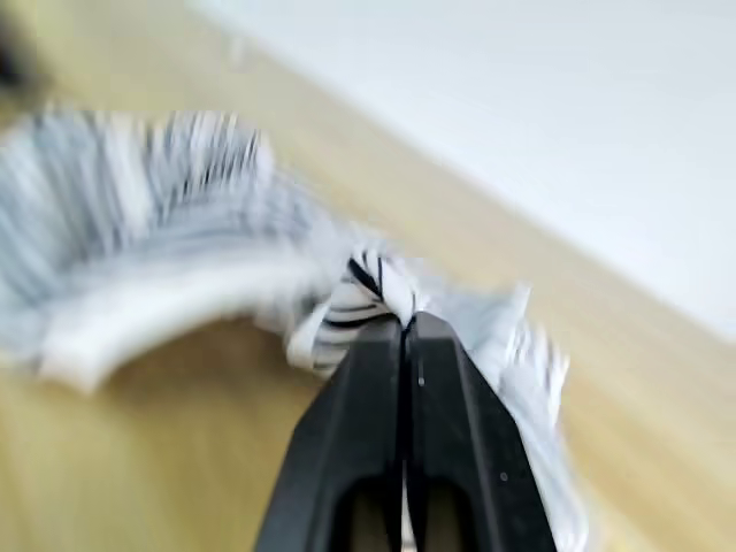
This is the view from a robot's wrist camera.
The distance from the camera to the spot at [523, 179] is 59.3cm.
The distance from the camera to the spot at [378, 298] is 9.3cm.
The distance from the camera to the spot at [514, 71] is 53.6cm.
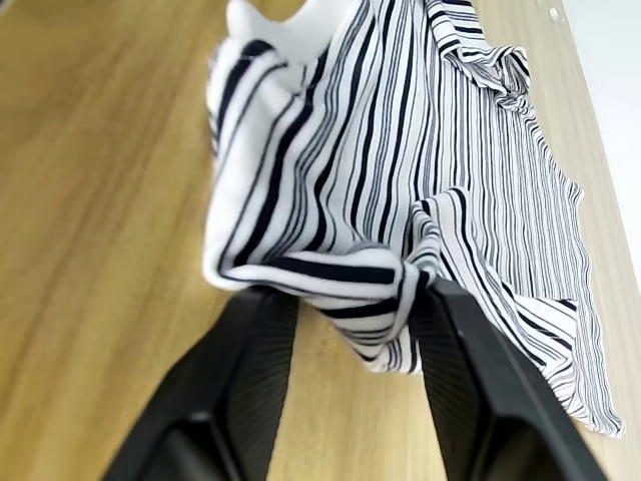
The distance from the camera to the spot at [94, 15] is 9.8cm.
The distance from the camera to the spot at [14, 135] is 8.1cm.
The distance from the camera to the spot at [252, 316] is 6.8cm.
